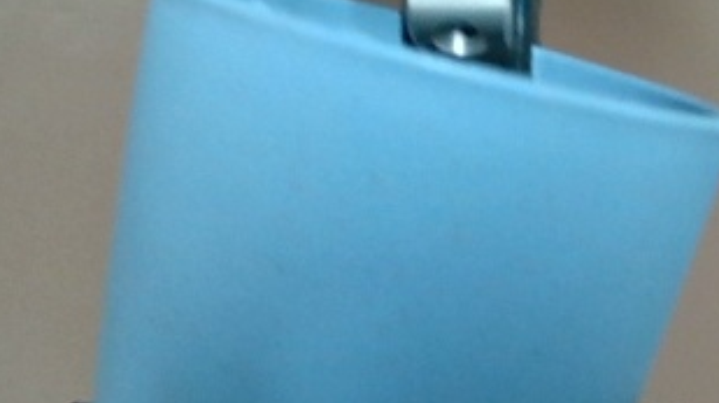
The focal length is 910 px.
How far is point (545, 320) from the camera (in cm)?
11.5
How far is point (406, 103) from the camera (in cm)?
10.5
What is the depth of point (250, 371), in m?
0.114
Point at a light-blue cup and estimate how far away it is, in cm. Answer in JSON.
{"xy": [401, 264], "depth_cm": 10.9}
